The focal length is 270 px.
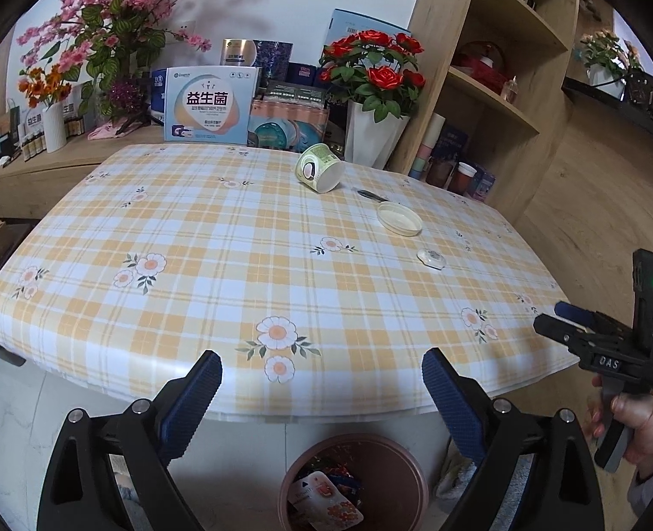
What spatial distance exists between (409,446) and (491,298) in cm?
52.1

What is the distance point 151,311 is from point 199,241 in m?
0.117

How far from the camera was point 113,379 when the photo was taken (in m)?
0.170

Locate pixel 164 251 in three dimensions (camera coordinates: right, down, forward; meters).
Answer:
(-0.198, -0.020, 0.282)

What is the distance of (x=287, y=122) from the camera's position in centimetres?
58.6

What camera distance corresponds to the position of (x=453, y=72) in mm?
482

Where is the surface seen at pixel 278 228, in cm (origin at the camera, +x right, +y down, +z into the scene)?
(-6.7, -5.2, 36.7)

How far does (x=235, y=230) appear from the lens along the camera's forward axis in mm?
341

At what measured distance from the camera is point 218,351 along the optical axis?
21.4 cm

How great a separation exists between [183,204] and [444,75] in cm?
66.0

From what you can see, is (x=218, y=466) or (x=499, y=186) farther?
(x=499, y=186)

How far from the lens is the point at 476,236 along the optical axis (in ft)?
1.781

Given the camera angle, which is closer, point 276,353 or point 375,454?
point 276,353

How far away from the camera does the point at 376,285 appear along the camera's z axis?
0.328m

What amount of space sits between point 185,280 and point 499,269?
0.547 meters

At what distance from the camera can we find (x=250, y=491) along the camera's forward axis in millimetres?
438

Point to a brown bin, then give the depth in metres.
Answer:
[354,492], 0.410 metres

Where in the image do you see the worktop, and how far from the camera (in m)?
(236,258), 0.305 m

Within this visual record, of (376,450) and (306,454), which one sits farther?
(376,450)
